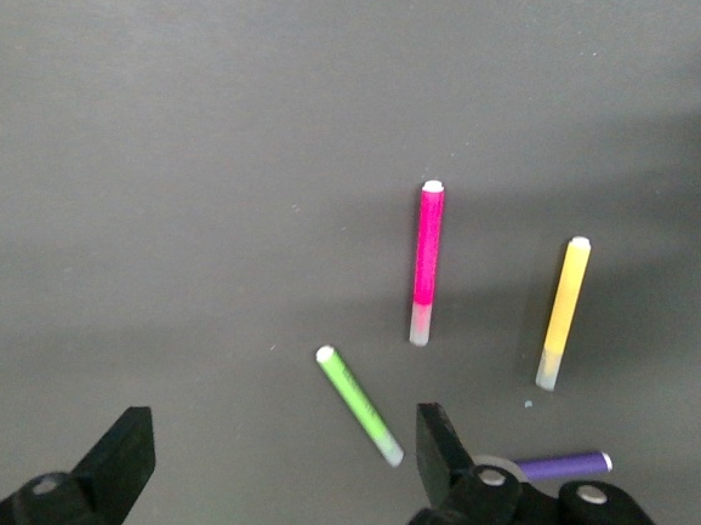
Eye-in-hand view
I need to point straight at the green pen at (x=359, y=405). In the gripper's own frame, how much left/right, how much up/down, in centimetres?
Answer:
right by 4.7 centimetres and down by 8.4 centimetres
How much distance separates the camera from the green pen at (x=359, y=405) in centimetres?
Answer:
roughly 40.4 centimetres
